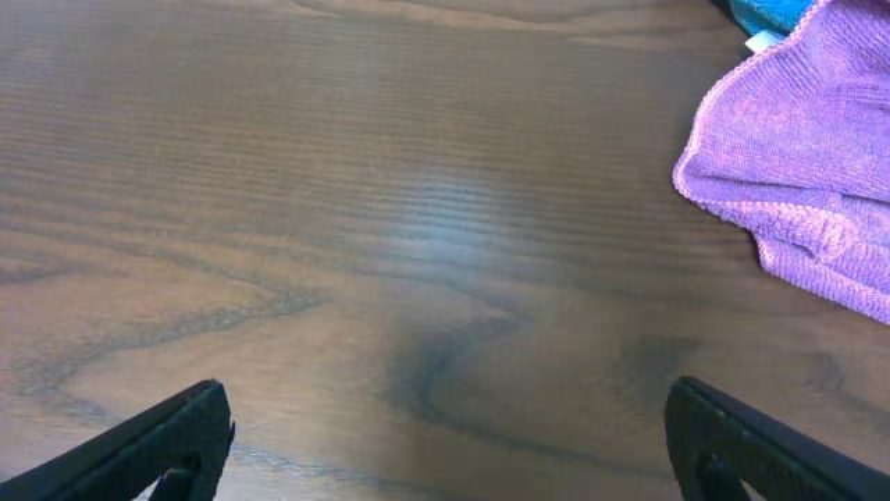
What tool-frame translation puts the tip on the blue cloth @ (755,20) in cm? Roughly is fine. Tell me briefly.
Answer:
The fingertips need to go 18 cm to the right, 8 cm up and 22 cm forward.
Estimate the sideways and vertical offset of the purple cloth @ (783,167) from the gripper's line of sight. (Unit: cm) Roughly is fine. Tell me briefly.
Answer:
Move 15 cm to the right and 2 cm up.
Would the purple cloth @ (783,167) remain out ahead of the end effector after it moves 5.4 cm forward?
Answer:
yes
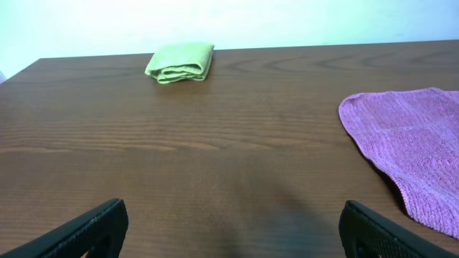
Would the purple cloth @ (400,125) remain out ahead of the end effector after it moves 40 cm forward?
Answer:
no
